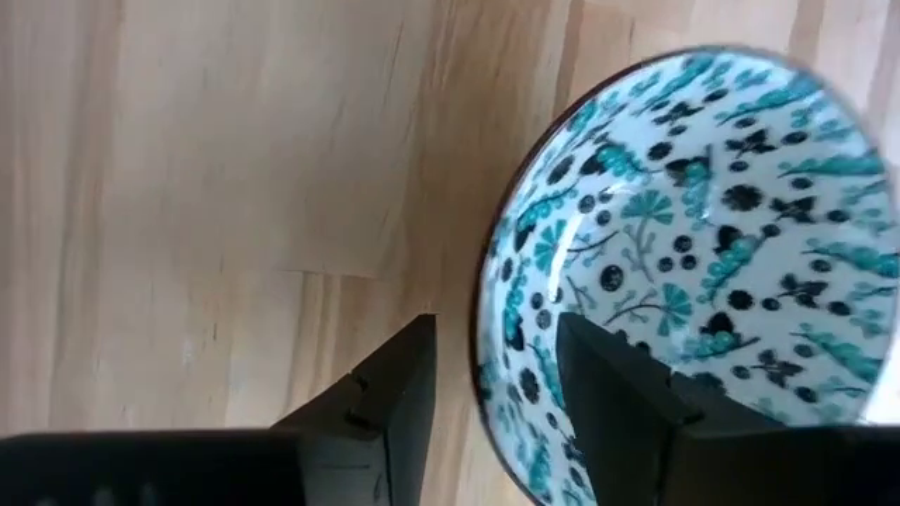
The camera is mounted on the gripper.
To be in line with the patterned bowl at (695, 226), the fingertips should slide 0.067 meters right.
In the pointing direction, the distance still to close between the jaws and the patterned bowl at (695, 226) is 0.045 meters.
